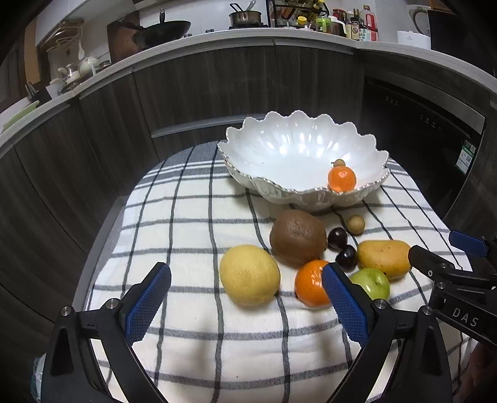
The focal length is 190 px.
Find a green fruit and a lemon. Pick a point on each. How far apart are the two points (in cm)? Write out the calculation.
Green fruit: at (373, 282), depth ~ 13.5 cm
Lemon: at (249, 274), depth ~ 15.1 cm
Gap in the image plane ~ 11.2 cm
Depth gap = 15.1 - 13.5 = 1.6 cm
Straight-line distance = sqrt(gap in the image plane**2 + depth gap**2) = sqrt(11.2**2 + 1.6**2) = 11.3 cm
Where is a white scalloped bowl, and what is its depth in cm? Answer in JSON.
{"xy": [270, 149], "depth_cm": 37.6}
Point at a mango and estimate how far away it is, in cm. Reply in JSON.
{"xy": [384, 256], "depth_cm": 16.4}
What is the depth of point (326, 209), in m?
0.264
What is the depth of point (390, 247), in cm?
16.7
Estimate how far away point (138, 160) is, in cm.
85.4
